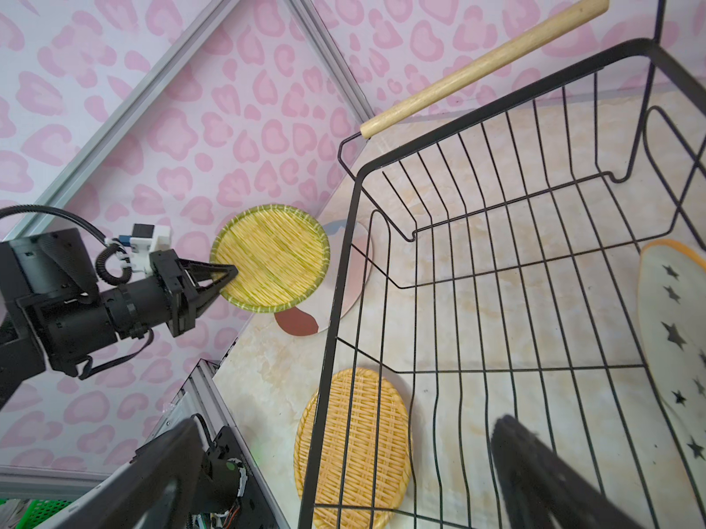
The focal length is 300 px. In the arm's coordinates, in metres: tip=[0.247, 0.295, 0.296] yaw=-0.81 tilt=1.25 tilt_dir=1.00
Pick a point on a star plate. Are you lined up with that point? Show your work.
Star plate: at (692, 348)
Going straight down, the gripper lands at: (521, 499)
Error right in the picture ~ 0.146 m
Error up in the picture ~ 0.064 m
Picture right, in the arm's axes = (cos(yaw), sin(yaw)) = (cos(-0.81), sin(-0.81)) = (0.689, -0.724)
Picture up, in the arm's axes = (-sin(yaw), cos(yaw)) = (0.724, 0.689)
Move = error right * picture right + error up * picture up = 0.146 * (0.689, -0.724) + 0.064 * (0.724, 0.689) = (0.147, -0.062) m
Target = tip + move = (0.247, 0.295) + (0.147, -0.062) = (0.394, 0.233) m
Distance to move = sqrt(0.147**2 + (-0.062)**2) = 0.160 m
Lined up (within 0.02 m)? 0.160 >= 0.02, so no
